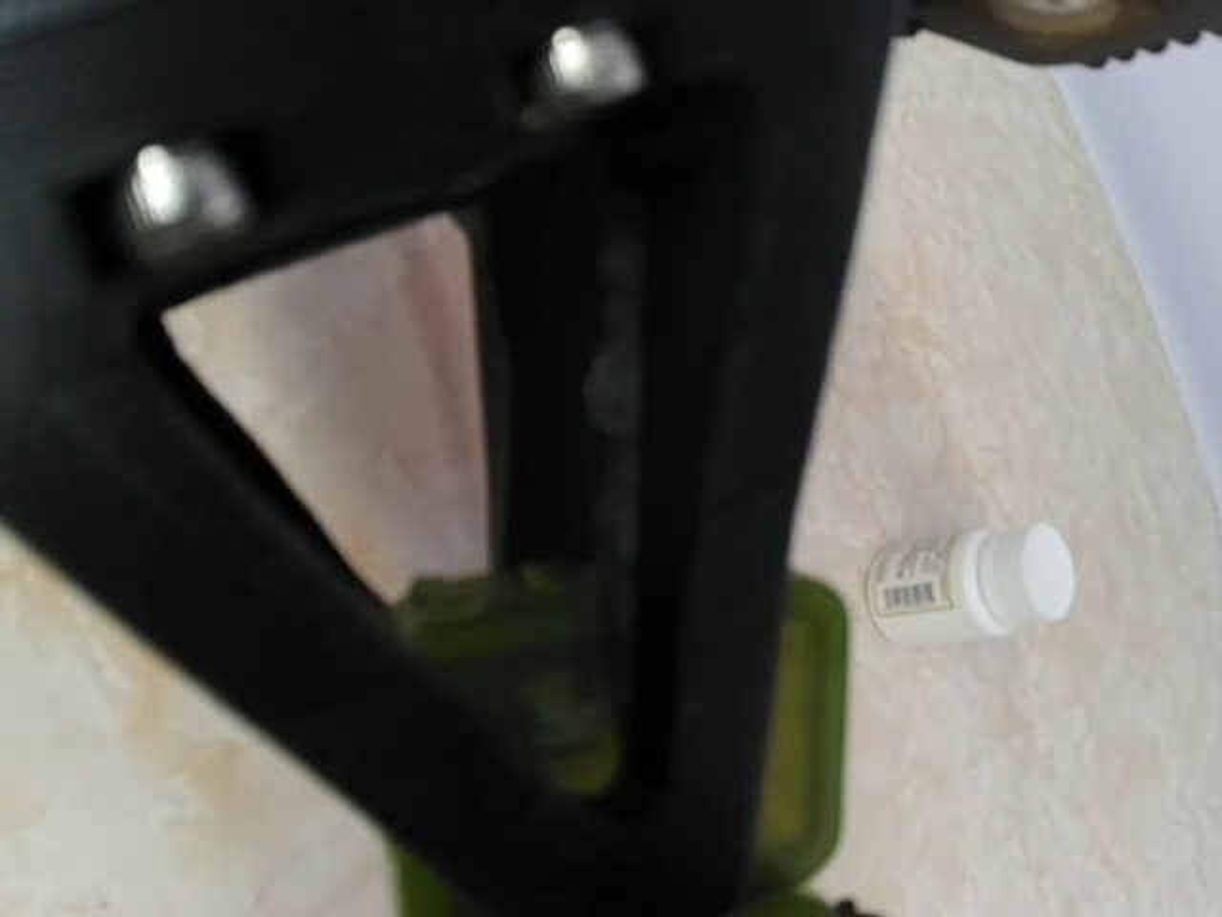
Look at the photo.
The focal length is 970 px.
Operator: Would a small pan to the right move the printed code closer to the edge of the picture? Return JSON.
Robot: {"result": "no"}
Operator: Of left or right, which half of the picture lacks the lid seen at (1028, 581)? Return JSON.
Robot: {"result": "left"}
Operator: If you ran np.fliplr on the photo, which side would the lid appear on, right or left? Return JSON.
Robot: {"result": "left"}
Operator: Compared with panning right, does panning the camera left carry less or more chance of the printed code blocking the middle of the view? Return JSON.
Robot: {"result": "less"}
